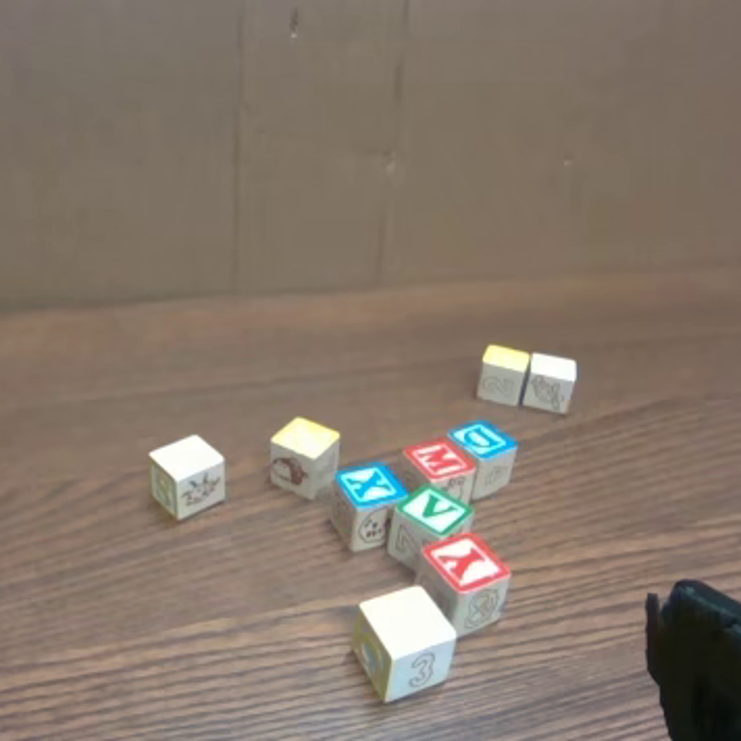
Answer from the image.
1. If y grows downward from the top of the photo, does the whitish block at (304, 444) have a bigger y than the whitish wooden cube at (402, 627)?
no
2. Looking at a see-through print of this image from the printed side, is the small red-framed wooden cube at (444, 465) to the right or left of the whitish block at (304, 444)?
right
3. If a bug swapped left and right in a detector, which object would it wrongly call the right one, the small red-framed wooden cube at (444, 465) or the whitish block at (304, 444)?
the whitish block
